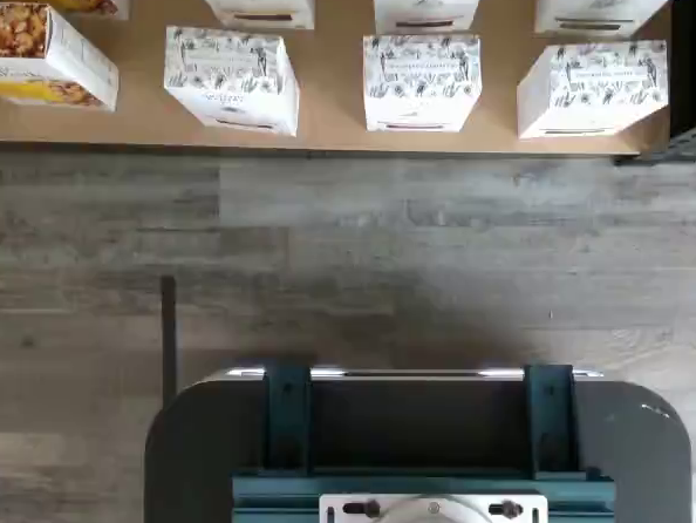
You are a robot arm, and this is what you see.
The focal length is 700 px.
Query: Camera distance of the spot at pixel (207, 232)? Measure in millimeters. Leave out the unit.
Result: 993
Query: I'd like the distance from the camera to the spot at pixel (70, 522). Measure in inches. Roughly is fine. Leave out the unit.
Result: 39
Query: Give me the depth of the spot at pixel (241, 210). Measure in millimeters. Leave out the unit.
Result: 993
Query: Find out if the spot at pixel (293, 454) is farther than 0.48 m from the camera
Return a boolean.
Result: True
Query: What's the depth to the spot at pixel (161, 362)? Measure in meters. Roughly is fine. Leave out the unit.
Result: 0.99
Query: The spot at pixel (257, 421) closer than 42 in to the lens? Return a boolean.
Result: True
